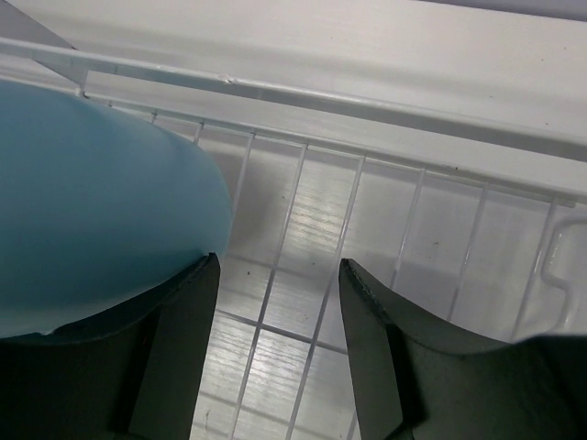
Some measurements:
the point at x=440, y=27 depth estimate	0.193 meters
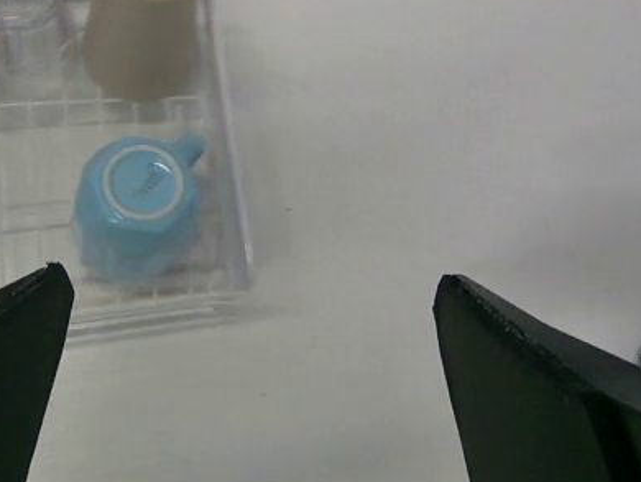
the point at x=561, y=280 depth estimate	0.648 meters
